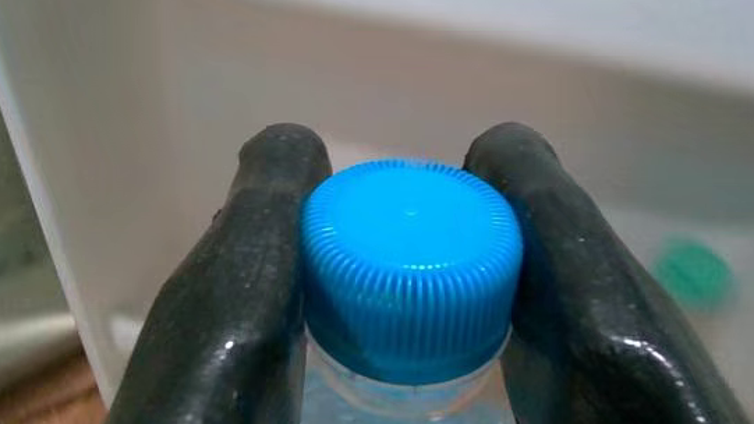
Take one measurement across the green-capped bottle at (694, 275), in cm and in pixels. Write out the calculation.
Real size ≈ 3.5 cm
Opposite edges: (663, 244), (723, 304)
Size in the image = √((723 − 663)² + (304 − 244)²) = 85 px
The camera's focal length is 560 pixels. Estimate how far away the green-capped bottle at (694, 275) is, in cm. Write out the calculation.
Depth = focal length × real size ÷ size in the image = 560 × 3.5 ÷ 85 = 23.1 cm
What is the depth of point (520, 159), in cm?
8.4
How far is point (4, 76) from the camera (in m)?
0.196
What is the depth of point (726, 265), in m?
0.217
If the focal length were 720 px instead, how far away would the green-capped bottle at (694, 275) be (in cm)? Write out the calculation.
Depth = focal length × real size ÷ size in the image = 720 × 3.5 ÷ 85 = 29.6 cm
